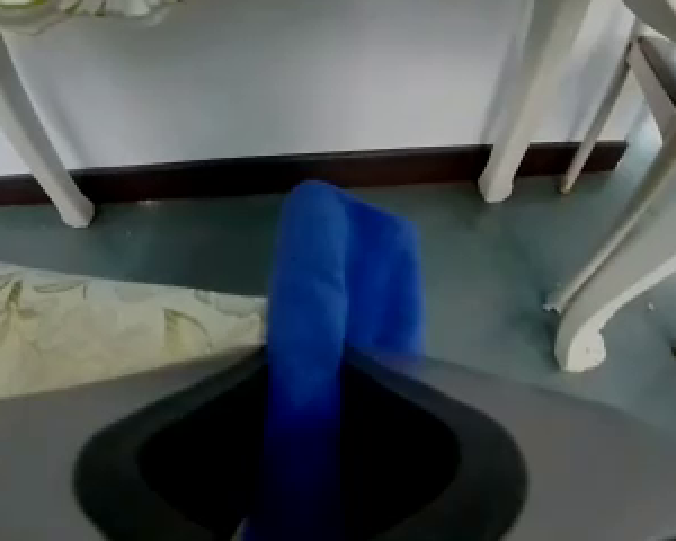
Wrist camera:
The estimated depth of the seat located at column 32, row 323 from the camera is 5 in.
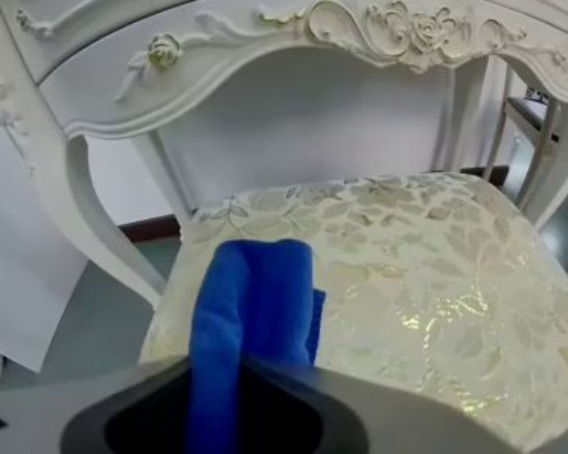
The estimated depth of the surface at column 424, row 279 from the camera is 6 in.
